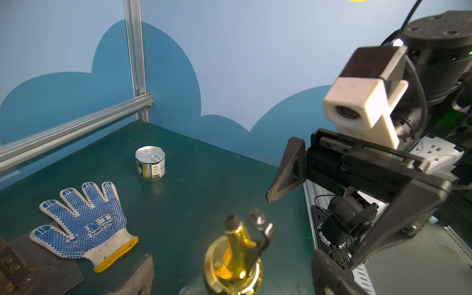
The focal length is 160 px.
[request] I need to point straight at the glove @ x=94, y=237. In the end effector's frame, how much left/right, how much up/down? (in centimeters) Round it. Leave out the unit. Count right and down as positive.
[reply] (-26, 17)
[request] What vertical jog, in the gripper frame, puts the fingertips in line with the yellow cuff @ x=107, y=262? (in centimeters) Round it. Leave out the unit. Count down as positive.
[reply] 19
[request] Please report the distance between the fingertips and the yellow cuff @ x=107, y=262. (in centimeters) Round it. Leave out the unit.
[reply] 31
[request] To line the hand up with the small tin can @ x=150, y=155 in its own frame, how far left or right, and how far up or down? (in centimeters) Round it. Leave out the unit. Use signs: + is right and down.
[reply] (-22, 10)
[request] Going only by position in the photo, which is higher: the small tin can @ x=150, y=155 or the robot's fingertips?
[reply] the small tin can @ x=150, y=155
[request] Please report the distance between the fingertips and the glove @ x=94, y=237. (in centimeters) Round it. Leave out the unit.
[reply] 35
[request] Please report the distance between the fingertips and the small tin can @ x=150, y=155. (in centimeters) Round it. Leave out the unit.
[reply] 41
